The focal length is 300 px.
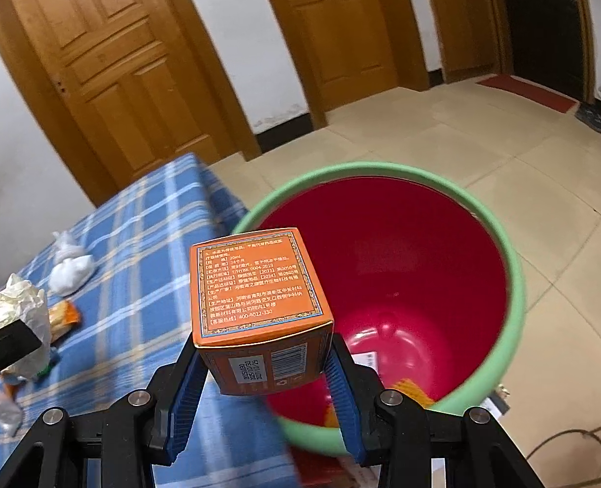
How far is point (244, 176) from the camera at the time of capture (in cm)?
155.5

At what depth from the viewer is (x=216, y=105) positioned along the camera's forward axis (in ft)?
5.188

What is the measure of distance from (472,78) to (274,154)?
1759 millimetres

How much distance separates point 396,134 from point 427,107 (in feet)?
1.410

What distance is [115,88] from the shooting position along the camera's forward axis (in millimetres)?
1297

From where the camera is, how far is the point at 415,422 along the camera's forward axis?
0.209 feet

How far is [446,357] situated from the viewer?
0.336m

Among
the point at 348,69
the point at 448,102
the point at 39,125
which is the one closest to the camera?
the point at 39,125

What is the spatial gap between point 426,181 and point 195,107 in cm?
165.5

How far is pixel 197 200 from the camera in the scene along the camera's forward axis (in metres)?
0.302

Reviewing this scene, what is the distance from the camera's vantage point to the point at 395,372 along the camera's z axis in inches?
14.26

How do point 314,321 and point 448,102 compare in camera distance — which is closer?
point 314,321

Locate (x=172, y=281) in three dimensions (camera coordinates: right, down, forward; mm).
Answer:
(-101, 29, 224)

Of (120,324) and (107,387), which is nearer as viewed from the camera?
(107,387)

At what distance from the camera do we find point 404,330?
1.285ft

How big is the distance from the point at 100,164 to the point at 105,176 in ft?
0.255

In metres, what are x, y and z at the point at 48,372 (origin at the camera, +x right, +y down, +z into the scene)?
(-0.226, 0.115, 0.186)

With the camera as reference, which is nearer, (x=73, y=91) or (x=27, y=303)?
(x=27, y=303)

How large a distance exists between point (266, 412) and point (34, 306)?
5.28 inches

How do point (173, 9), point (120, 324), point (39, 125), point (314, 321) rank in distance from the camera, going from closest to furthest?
point (314, 321)
point (120, 324)
point (39, 125)
point (173, 9)

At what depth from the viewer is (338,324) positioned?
1.339 ft

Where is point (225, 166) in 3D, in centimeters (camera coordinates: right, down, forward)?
(-42.8, -45.6, 170.5)

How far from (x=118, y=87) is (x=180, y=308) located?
1698 mm
